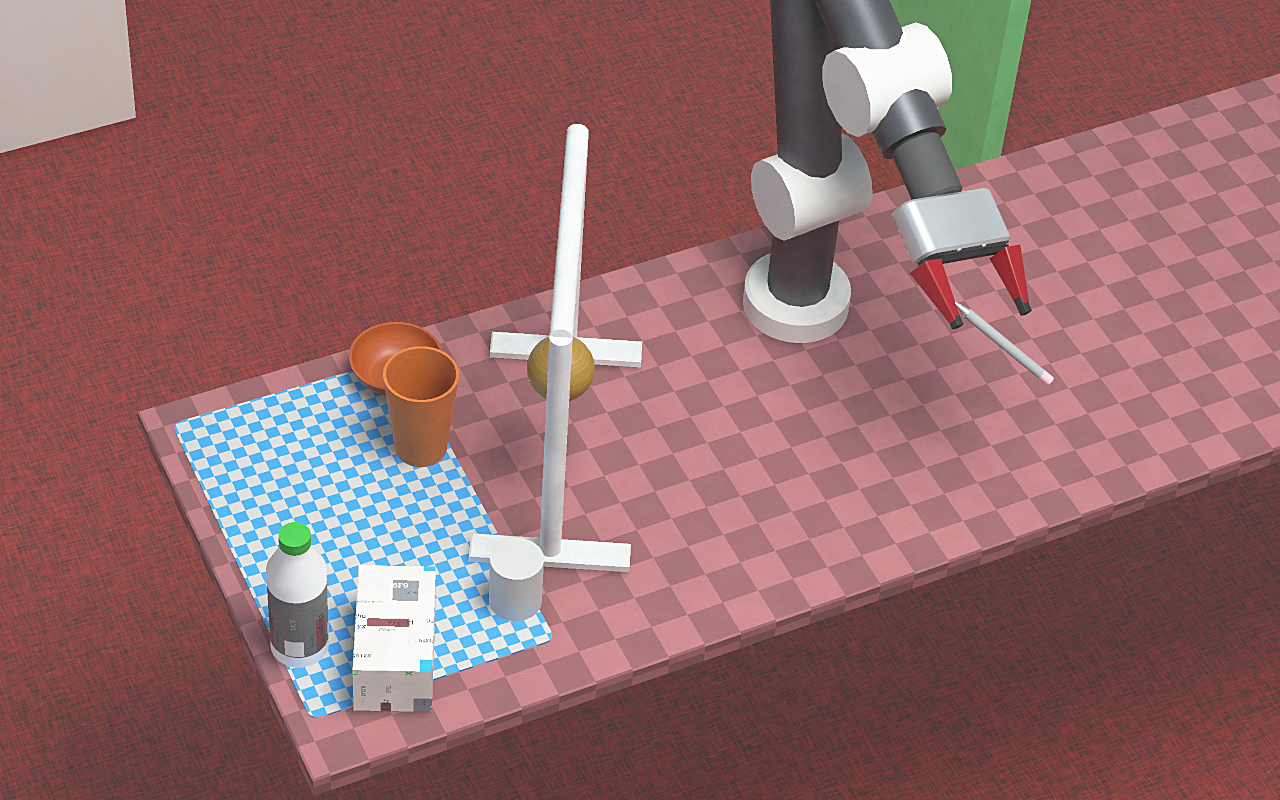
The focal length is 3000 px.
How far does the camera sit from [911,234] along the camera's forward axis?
2860 millimetres

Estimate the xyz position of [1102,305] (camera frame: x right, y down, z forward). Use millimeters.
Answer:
(506, -103, 3280)

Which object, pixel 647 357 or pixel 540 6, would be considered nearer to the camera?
pixel 647 357

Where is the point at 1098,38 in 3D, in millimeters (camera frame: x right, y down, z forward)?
(734, -579, 4804)

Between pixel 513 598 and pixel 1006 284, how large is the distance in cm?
56.8

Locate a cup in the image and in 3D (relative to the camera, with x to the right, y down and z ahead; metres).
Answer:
(421, 403), at (-0.217, 0.003, 2.978)

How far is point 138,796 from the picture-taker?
3.730 metres

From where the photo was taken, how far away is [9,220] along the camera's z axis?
14.417 ft

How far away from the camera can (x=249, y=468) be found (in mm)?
3052

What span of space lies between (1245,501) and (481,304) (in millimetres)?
1118

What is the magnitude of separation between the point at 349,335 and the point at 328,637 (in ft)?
4.666

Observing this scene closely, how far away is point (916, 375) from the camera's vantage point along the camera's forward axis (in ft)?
10.480

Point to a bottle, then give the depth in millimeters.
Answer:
[297, 599], 2810 millimeters

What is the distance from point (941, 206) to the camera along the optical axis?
2879 millimetres

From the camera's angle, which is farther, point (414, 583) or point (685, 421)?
point (685, 421)

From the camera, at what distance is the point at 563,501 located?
293.2cm

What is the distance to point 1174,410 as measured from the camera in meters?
3.181

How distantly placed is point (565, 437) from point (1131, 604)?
4.587 feet

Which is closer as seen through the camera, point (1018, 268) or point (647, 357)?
point (1018, 268)
